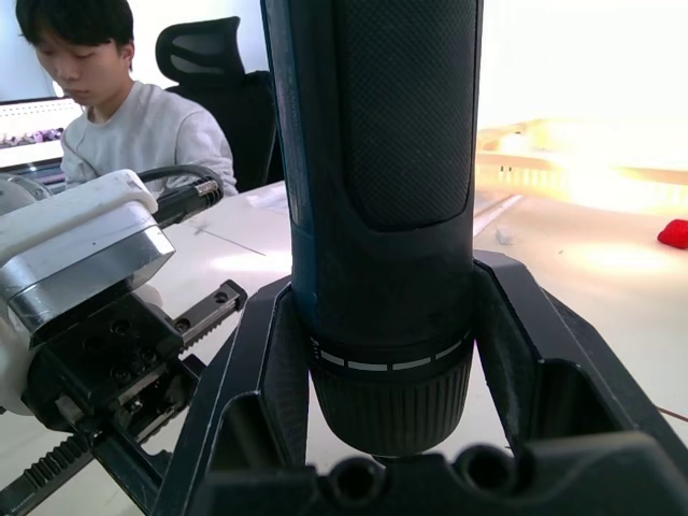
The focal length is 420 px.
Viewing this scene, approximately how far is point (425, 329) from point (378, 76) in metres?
0.044

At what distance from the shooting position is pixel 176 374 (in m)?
0.151

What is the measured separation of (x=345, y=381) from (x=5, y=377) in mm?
114

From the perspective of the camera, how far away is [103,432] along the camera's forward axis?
129 mm

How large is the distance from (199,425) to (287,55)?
2.23 inches

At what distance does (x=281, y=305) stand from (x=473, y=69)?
53 mm

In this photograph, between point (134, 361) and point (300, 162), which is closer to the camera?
point (300, 162)

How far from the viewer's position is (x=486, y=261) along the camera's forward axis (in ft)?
0.278

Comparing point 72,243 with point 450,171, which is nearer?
point 450,171

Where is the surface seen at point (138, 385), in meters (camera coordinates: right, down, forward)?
(-0.068, 0.042, 0.136)

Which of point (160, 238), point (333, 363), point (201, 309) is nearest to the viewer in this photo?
point (333, 363)

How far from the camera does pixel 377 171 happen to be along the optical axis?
0.066 meters

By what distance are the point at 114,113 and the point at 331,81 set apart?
1.009 m

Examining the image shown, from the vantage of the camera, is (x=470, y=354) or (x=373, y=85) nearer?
(x=373, y=85)

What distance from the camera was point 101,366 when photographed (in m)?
0.129

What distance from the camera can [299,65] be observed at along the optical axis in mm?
63

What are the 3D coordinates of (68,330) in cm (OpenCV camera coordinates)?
(-8.7, 2.3, 12.9)

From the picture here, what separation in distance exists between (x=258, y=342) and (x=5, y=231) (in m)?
0.079

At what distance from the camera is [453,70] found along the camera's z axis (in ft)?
0.207

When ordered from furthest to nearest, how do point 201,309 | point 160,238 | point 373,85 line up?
point 201,309 > point 160,238 > point 373,85

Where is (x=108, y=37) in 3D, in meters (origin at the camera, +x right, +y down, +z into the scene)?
(-0.472, -0.437, 0.818)

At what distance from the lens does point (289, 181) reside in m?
0.074

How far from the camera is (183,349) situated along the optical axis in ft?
0.505
